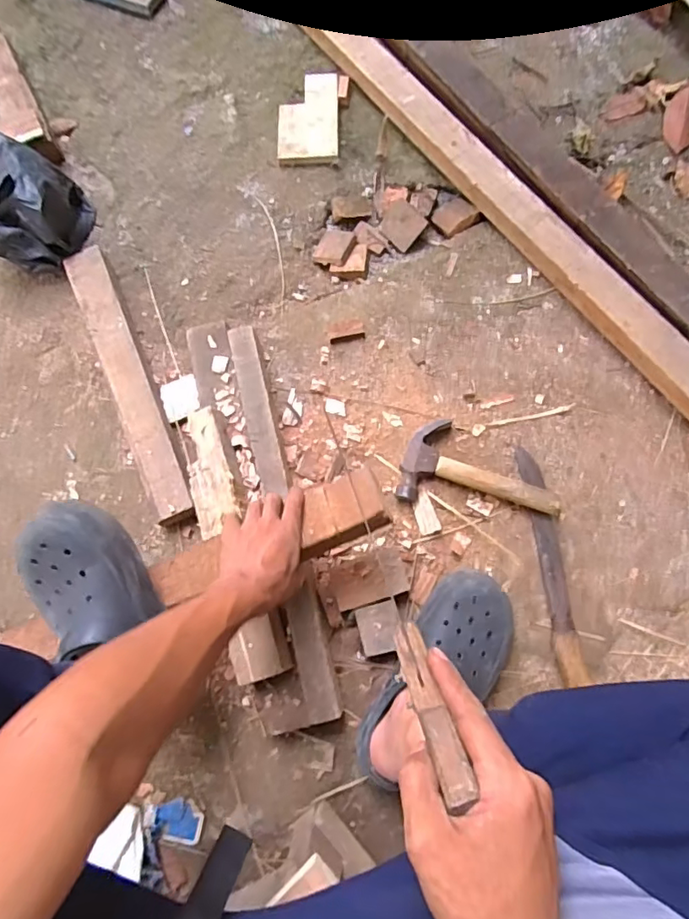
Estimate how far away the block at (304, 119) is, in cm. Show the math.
Edge pixels: (308, 73), (307, 163)
Physical size ≈ 15.2 cm
Size in pixels = √((308 - 307)² + (163 - 73)²) = 90 px
Focal length ≈ 540 px
Depth = focal length × physical size / size in pixels = 540 × 15.2 / 90 = 91.2 cm
